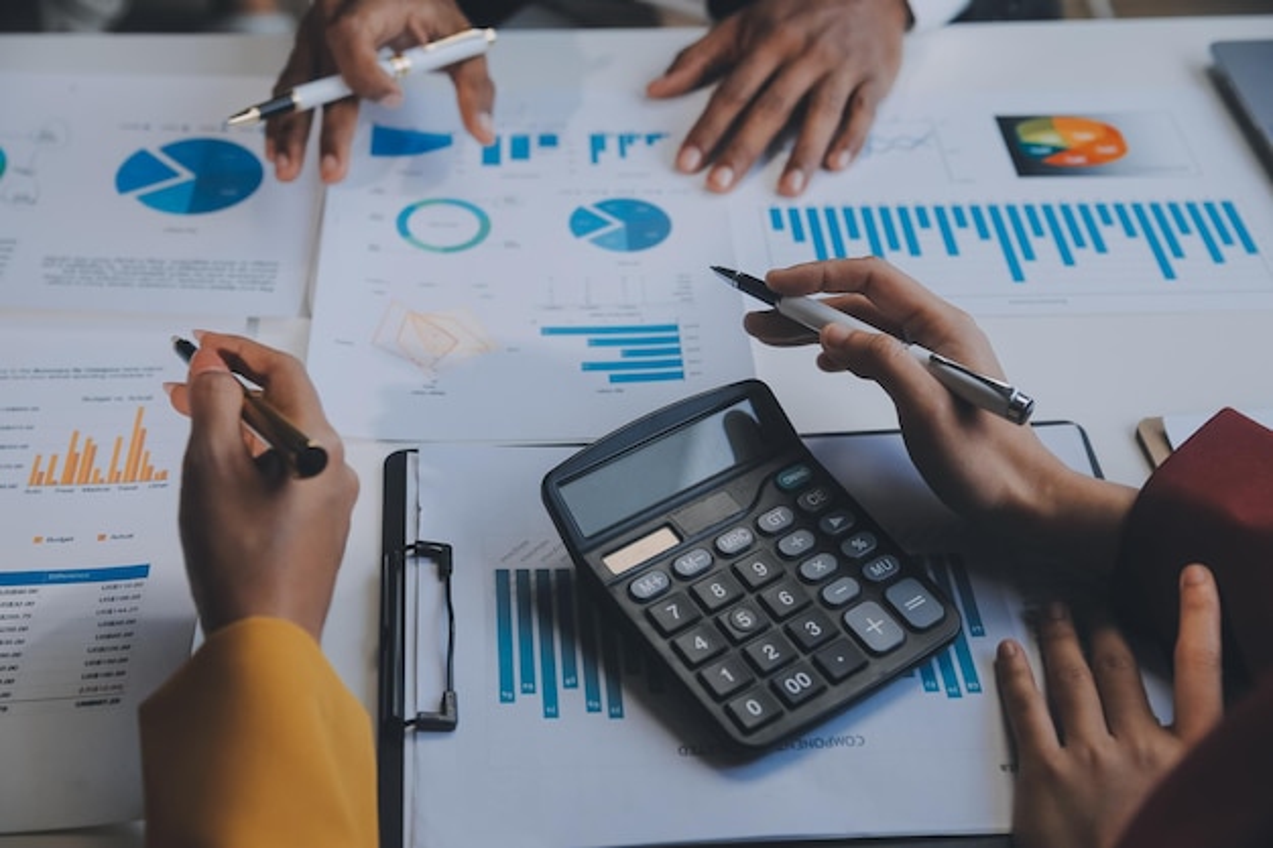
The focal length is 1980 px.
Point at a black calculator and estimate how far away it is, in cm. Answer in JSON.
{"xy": [747, 564], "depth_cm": 80.3}
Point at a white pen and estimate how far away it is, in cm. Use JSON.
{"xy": [936, 362], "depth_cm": 83.4}
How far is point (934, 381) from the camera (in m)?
0.82
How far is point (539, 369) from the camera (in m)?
0.91
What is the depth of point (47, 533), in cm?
83.5
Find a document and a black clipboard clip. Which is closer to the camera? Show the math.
Document: pixel (519, 275), depth ≈ 95.7 cm
Black clipboard clip: pixel (397, 639), depth ≈ 79.7 cm
Compare the depths: 79.7 < 95.7
Closer to the camera: black clipboard clip
